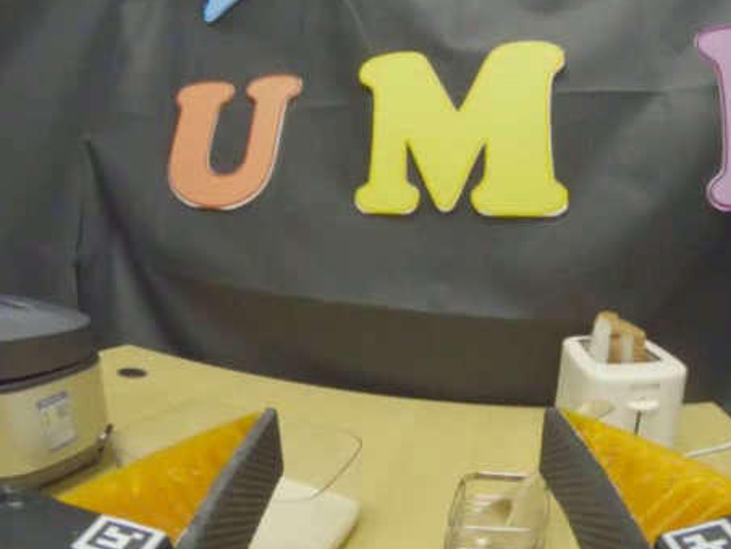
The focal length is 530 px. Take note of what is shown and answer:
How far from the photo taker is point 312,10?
0.969 m

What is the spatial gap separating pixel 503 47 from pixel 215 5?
0.744m

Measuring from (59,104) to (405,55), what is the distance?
0.880 metres

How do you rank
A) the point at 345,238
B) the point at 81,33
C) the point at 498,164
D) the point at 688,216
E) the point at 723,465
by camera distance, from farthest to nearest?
the point at 81,33
the point at 345,238
the point at 498,164
the point at 688,216
the point at 723,465

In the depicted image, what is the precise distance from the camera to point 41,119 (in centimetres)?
107.1

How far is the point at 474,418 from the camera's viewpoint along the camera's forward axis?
0.775 m

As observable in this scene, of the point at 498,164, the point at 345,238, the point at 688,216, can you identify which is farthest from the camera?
the point at 345,238

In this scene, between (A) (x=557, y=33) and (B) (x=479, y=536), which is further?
(A) (x=557, y=33)

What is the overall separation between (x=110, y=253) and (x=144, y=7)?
2.454ft

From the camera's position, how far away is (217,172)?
1.049 metres

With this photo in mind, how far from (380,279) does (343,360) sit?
0.582 feet

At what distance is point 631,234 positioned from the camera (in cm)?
68.8

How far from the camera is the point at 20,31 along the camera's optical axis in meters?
0.967

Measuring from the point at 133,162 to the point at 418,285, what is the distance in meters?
0.753

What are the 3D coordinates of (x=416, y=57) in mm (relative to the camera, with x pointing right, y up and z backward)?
(85, 425, -849)

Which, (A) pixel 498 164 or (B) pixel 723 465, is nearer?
(B) pixel 723 465

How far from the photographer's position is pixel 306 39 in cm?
97.8

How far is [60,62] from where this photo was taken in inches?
42.70

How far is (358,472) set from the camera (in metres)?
0.605

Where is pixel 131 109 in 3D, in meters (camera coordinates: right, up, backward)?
(-0.588, 0.448, -1.172)

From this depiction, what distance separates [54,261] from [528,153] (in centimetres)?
110.1

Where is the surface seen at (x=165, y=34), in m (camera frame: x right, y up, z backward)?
(-0.525, 0.677, -1.166)
